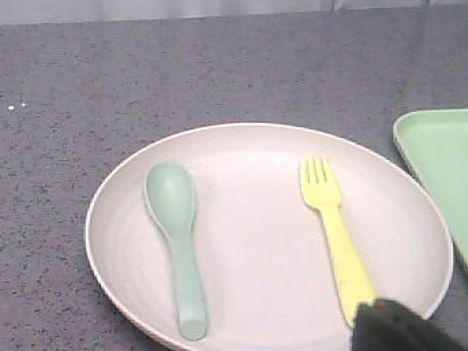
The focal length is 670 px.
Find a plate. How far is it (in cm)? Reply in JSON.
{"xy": [277, 323], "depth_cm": 39.4}
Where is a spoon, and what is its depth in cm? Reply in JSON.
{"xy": [168, 189], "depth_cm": 46.8}
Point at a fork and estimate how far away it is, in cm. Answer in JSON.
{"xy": [319, 190], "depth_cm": 47.8}
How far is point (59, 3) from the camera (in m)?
0.743
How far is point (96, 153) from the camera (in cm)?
54.7
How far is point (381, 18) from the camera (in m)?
0.736
